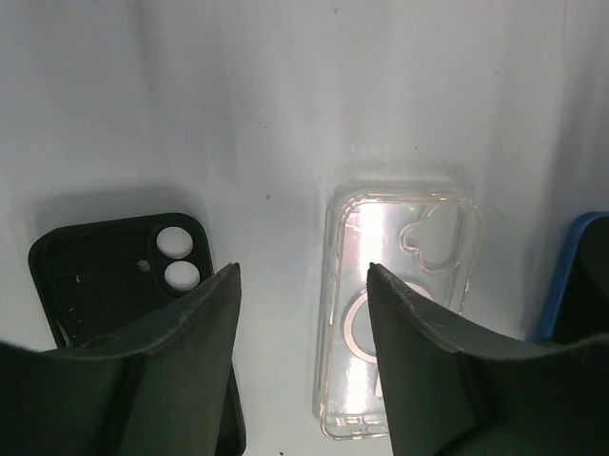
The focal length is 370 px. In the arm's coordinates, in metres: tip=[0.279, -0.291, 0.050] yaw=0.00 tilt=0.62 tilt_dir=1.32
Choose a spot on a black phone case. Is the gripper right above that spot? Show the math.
Black phone case: at (93, 289)
Where the gripper would land: (287, 242)
Error right in the picture ≈ -0.092 m
Error up in the picture ≈ -0.017 m
Picture right, in the arm's axes = (cos(yaw), sin(yaw)) = (cos(0.00), sin(0.00)) = (1.000, 0.000)
Picture up, in the arm's axes = (-sin(yaw), cos(yaw)) = (0.000, 1.000)
Move = error right · picture right + error up · picture up = -0.092 · (1.000, 0.000) + (-0.017) · (0.000, 1.000) = (-0.092, -0.017) m
New position = tip + move = (0.279, -0.291) + (-0.092, -0.017) = (0.187, -0.308) m
Distance to move = √((-0.092)² + (-0.017)²) = 0.094 m
Lined up (within 0.02 m)? 0.094 ≥ 0.02, so no
